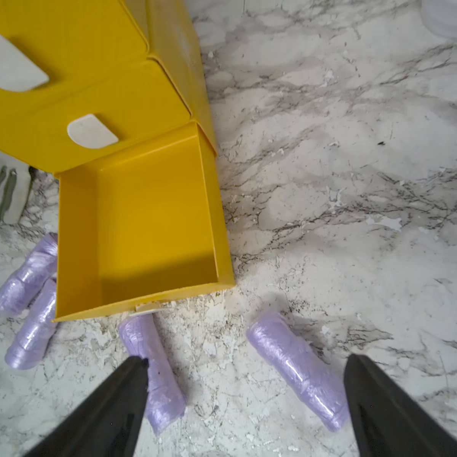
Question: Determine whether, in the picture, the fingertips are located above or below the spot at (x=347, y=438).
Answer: above

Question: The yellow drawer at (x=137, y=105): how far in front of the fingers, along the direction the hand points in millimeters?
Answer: approximately 191 millimetres

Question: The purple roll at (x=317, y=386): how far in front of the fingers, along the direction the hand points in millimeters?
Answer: approximately 74 millimetres

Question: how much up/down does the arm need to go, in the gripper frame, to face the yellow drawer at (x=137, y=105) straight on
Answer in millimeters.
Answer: 76 millimetres up

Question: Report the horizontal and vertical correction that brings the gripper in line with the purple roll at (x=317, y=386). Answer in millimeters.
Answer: 64 millimetres to the right, then 119 millimetres down

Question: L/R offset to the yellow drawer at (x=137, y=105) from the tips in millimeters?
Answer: 95 millimetres to the left

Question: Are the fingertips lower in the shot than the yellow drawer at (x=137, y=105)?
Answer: yes

